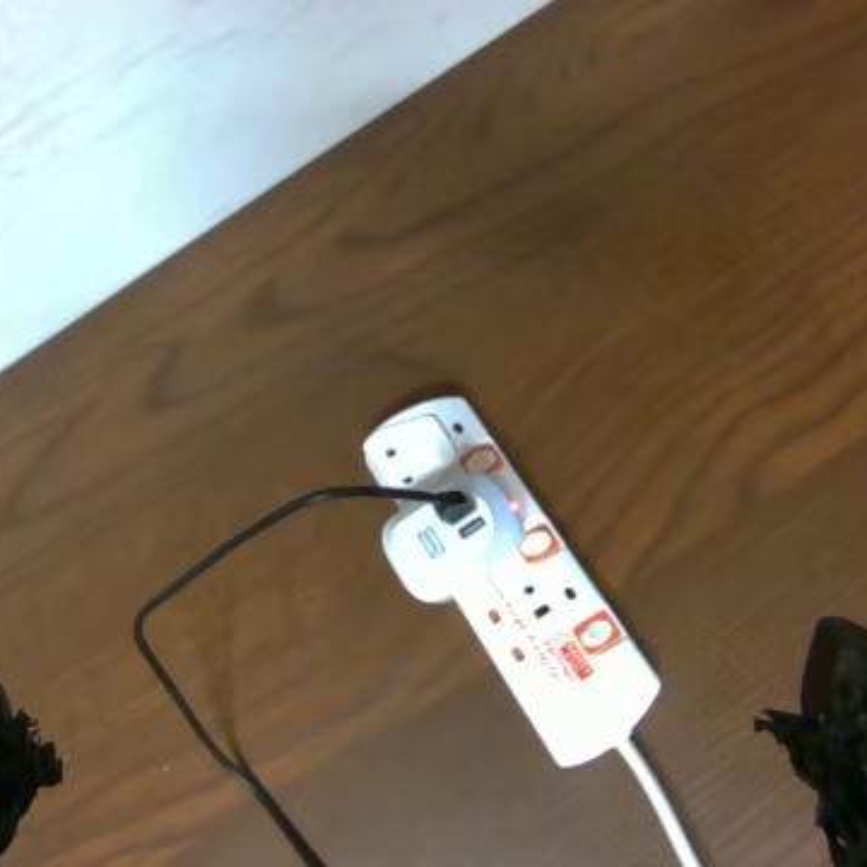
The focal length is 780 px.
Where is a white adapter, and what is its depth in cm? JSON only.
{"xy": [480, 555], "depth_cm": 39.6}
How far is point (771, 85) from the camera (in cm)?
49.2
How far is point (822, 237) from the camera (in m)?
0.456
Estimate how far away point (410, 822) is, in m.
0.415
